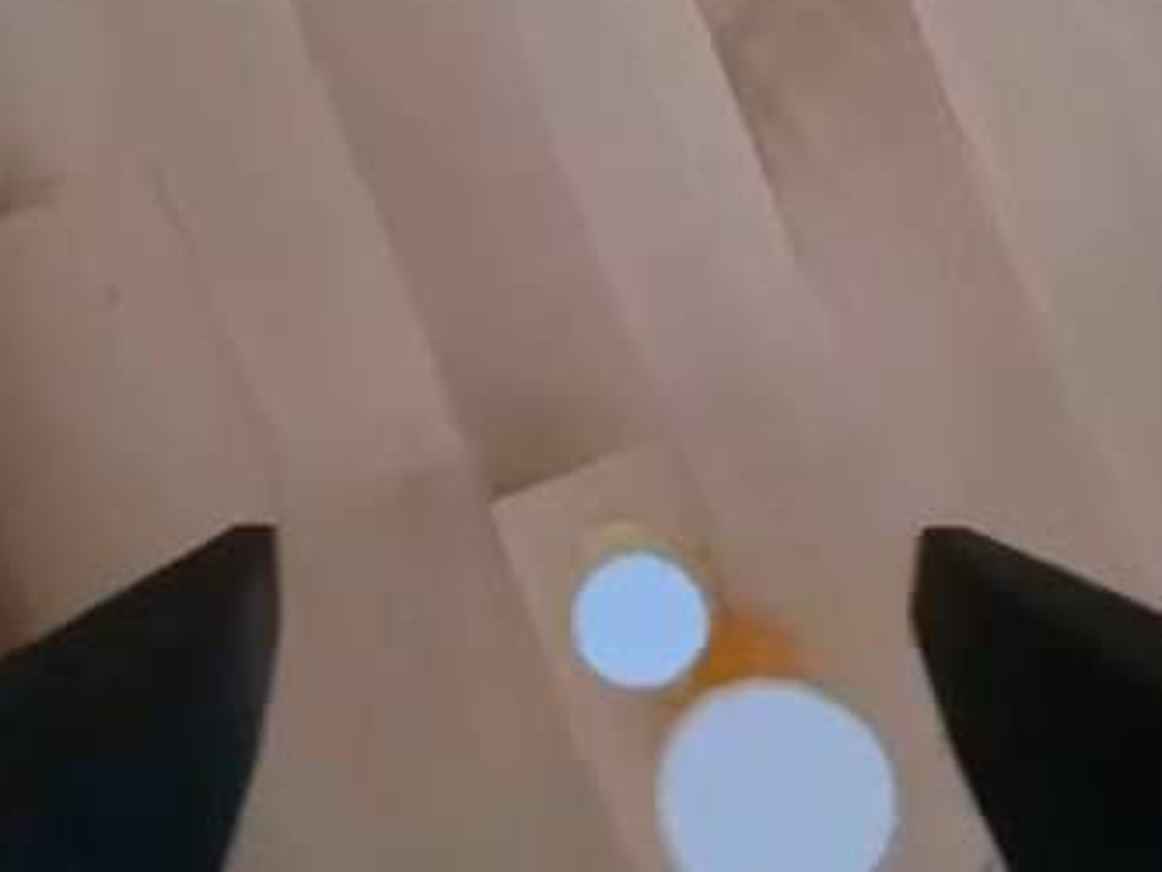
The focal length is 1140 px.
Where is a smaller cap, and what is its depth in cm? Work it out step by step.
Pixel: (638, 611)
Edge pixels: (575, 621), (708, 621)
Size in the image = 708 - 575 = 133 px
Real size ≈ 2.6 cm
Depth = focal length × real size / size in the image = 1140 × 2.6 / 133 = 22.3 cm
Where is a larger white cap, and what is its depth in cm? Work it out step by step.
Pixel: (778, 800)
Edge pixels: (659, 798), (894, 798)
Size in the image = 894 - 659 = 235 px
Real size ≈ 4.5 cm
Depth = focal length × real size / size in the image = 1140 × 4.5 / 235 = 21.8 cm
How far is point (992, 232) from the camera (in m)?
0.274
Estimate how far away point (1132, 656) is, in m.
0.076
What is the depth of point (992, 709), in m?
0.091
